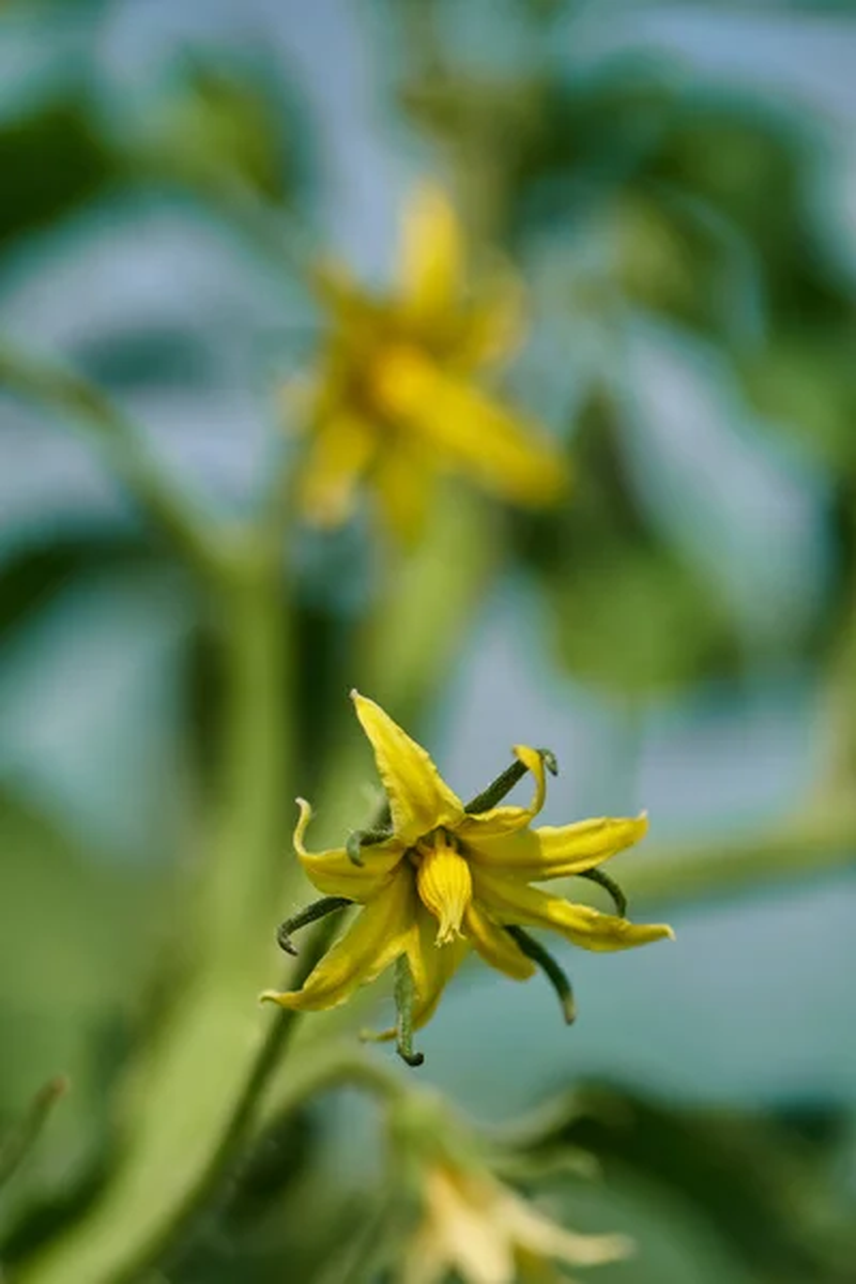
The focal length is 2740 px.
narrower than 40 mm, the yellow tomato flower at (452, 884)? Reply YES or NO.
YES
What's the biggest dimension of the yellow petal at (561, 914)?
13 mm
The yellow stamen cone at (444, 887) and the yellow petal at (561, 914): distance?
8 mm
